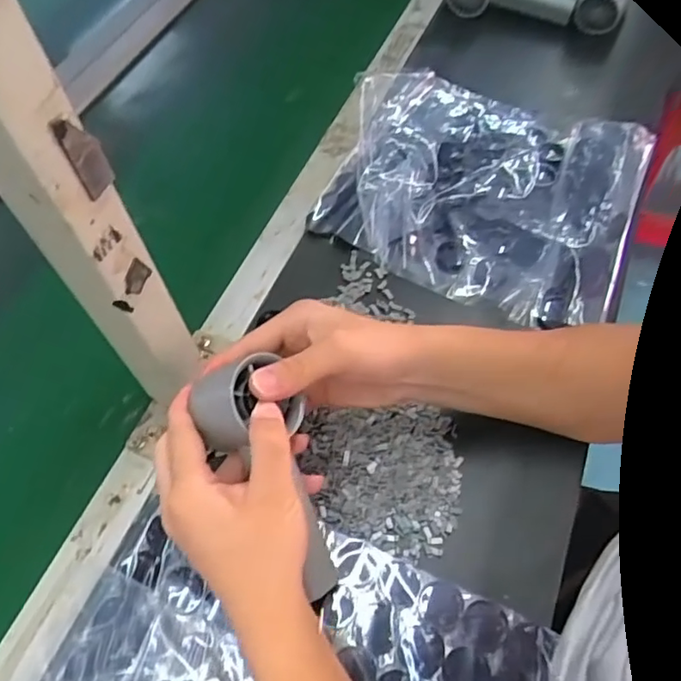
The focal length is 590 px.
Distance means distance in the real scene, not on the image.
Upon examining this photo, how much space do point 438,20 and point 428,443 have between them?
543 mm

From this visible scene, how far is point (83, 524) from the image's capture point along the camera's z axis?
0.451 meters

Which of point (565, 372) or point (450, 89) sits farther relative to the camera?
point (450, 89)

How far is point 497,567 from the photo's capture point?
0.442 metres

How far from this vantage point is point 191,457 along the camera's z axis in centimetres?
35.7

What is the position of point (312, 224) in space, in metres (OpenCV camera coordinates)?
(-0.027, -0.113, 0.581)

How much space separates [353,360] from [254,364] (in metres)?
0.064

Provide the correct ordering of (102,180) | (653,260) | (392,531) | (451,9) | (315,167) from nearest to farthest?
(102,180), (392,531), (315,167), (451,9), (653,260)

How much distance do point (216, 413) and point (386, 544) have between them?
16.2cm

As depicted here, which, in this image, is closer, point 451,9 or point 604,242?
point 604,242

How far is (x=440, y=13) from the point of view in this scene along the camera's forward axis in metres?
0.730

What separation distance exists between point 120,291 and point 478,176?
15.64 inches

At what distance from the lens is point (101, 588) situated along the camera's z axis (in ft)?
1.342

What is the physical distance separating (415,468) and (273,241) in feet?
0.854

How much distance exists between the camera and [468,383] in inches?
16.62

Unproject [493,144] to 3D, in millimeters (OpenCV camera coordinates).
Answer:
(165, -212, 640)

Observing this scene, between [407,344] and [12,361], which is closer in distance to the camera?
[407,344]

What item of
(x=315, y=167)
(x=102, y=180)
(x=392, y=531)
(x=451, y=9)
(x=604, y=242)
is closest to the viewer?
(x=102, y=180)

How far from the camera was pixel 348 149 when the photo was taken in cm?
65.6

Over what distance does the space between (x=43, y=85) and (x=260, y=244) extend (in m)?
0.305

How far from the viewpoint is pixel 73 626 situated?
399 millimetres

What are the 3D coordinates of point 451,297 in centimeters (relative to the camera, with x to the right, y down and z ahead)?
(10.3, -3.9, 55.0)

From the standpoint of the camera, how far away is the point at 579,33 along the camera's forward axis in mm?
731
